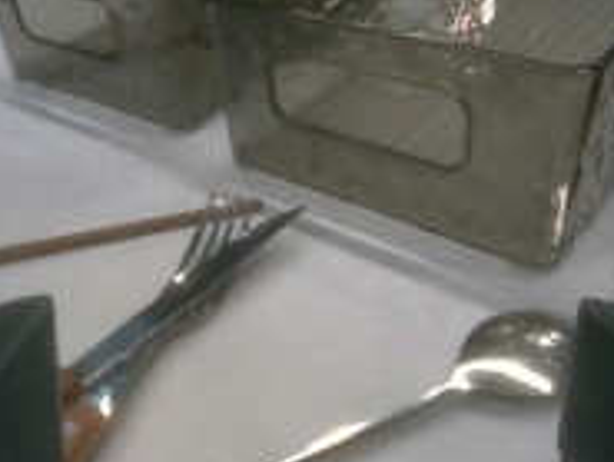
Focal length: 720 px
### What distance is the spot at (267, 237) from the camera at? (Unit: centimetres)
26.9 cm.

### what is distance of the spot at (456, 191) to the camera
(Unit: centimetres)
26.1 cm.

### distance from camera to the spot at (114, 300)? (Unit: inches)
10.4 in.

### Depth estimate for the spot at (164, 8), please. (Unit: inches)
12.5 in.

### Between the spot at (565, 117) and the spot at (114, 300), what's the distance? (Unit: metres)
0.164 m.

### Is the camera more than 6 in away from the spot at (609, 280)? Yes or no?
Yes.

